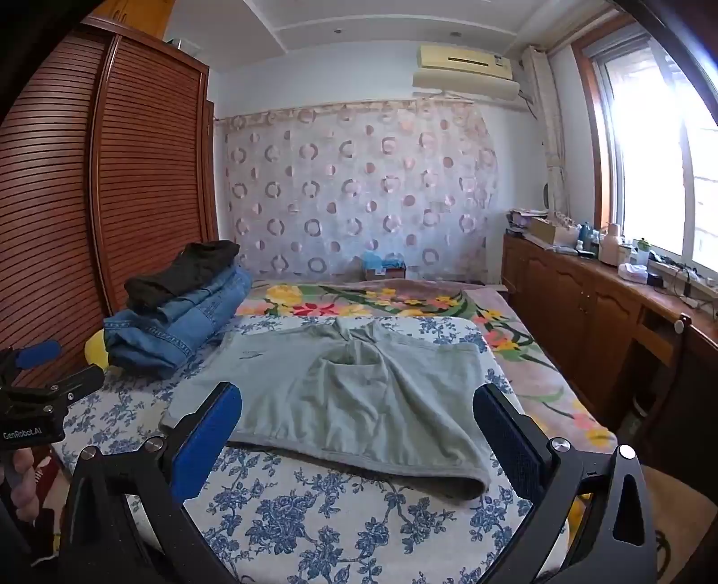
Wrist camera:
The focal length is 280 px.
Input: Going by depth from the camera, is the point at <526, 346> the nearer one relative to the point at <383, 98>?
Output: Yes
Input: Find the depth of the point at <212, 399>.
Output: 0.09 m
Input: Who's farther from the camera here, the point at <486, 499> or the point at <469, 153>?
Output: The point at <469, 153>
